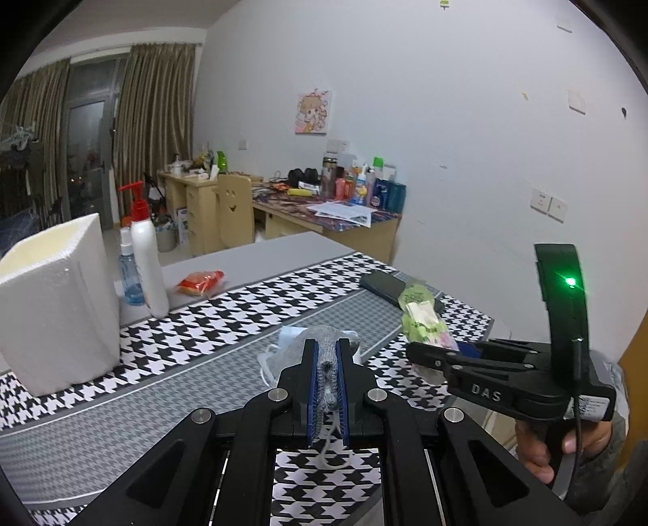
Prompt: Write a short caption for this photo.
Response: A black gripper reaches over a patterned tablecloth in a room with desks and curtains.

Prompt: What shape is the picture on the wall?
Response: The picture on the wall is rectangular.

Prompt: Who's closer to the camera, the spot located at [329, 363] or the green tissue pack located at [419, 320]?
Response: The spot located at [329, 363]

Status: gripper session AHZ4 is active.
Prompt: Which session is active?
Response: The active session is AHZ4.

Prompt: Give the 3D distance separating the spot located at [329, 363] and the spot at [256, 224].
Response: 1107 mm

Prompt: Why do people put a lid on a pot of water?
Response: To make it boil faster.

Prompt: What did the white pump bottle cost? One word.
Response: Unknown.

